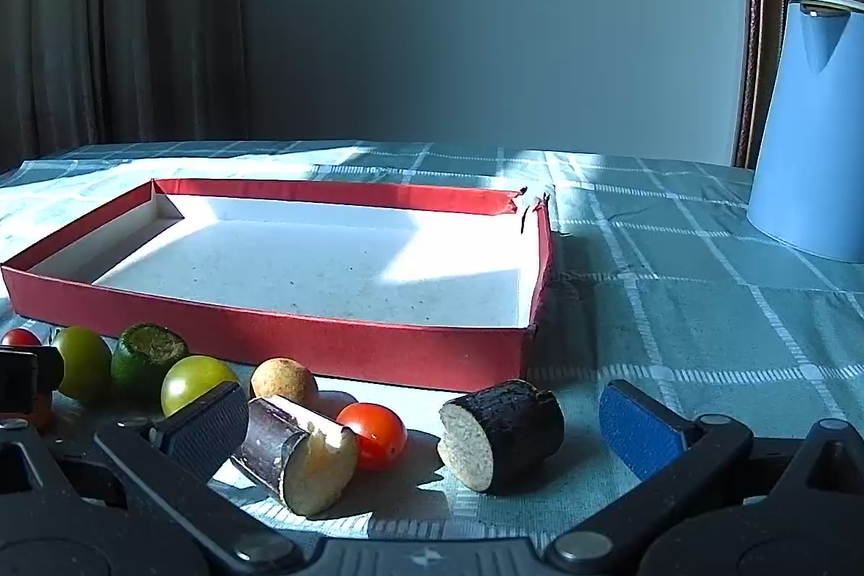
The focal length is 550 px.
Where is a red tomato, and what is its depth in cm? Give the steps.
Position in the image: (379, 430)
Opposite edges: (360, 402), (390, 464)
Span in the image = √((390 − 360)² + (464 − 402)²) = 69 px
Actual span ≈ 2.5 cm
Distance = focal length × actual span / span in the image = 550 × 2.5 / 69 = 19.9 cm
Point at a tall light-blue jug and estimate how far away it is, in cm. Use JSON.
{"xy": [825, 169], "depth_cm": 37.5}
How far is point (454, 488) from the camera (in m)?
0.184
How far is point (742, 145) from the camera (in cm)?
88.4
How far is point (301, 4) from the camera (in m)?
1.255
